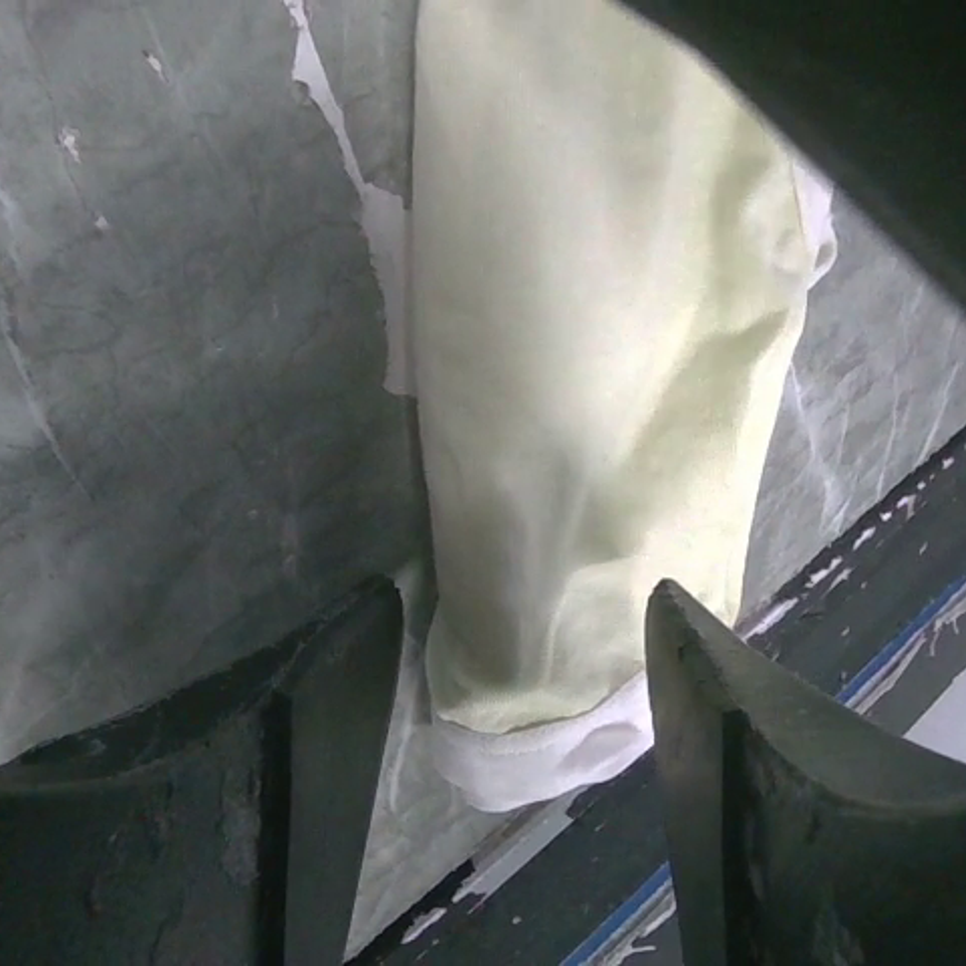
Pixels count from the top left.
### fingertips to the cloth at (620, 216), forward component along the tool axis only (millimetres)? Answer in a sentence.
The forward distance from the fingertips along the approach axis to the cloth at (620, 216) is 32 mm.

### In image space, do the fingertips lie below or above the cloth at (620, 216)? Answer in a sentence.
In the picture, the fingertips are below the cloth at (620, 216).

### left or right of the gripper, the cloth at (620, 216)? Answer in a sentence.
Horizontally, the cloth at (620, 216) is offset from the gripper to the right.

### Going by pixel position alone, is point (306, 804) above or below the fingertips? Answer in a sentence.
Point (306, 804) appears below the fingertips in the image.

